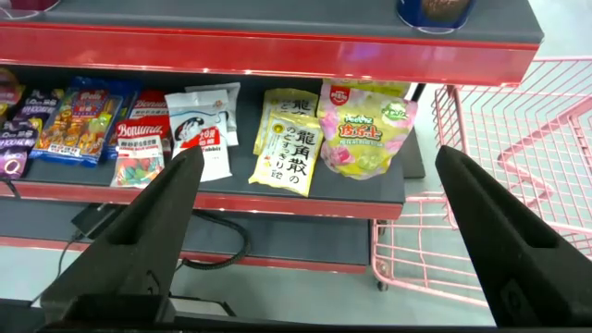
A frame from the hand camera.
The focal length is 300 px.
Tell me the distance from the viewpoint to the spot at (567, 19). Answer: 1.70 m
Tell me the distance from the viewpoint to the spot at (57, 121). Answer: 0.71 m
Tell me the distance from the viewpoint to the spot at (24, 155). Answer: 0.69 m
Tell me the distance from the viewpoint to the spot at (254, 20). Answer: 0.28 m
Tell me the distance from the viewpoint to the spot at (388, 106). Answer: 0.53 m
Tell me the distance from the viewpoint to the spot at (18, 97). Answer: 0.77 m
